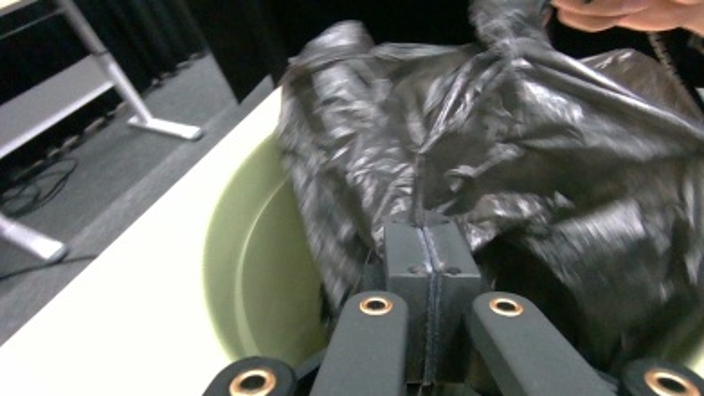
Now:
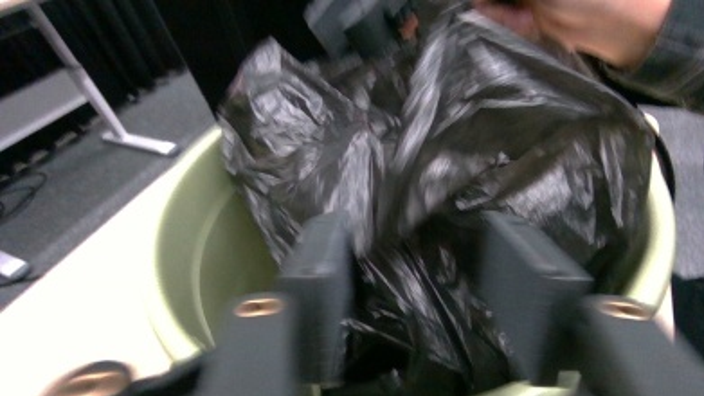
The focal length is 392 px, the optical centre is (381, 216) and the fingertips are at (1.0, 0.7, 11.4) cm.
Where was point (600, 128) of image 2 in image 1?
[686, 164]
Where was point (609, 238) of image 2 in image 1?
[680, 291]
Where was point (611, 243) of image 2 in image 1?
[681, 298]
